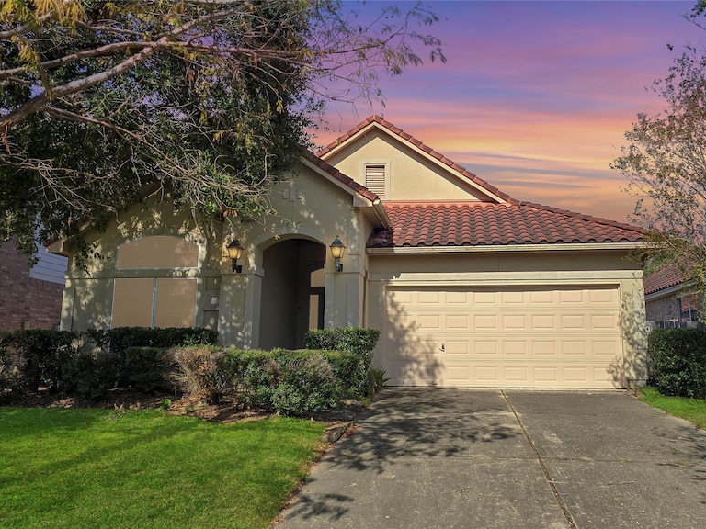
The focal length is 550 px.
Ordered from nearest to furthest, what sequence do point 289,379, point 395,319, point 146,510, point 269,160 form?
point 146,510 < point 289,379 < point 269,160 < point 395,319

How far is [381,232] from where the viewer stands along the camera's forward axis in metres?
13.1

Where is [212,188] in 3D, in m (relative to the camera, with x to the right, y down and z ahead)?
(-2.02, -1.10, 8.18)

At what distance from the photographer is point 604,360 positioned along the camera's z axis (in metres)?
11.5

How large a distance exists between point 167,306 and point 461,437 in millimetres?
7692

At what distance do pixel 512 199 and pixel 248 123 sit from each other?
8549 mm

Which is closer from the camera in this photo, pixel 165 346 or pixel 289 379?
pixel 289 379

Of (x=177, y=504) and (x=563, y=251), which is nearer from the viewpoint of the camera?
(x=177, y=504)

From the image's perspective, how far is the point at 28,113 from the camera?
20.2 feet

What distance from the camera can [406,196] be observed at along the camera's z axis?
51.6ft

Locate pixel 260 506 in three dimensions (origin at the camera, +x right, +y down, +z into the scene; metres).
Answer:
(-0.78, 2.05, 4.75)

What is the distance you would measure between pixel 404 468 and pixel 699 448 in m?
3.74

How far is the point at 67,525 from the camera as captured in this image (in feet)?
14.4

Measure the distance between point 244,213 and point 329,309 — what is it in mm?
2664

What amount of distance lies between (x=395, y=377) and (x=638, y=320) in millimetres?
5364

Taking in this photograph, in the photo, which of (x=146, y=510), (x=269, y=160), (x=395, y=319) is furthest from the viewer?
(x=395, y=319)

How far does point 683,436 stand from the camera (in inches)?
278

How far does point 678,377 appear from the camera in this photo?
10.0 meters

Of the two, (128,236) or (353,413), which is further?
(128,236)

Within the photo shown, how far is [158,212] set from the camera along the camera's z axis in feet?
41.3

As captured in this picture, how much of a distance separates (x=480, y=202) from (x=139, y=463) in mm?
11768

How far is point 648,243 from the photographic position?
972 cm

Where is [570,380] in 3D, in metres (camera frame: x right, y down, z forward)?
(4.71, 2.52, 11.62)
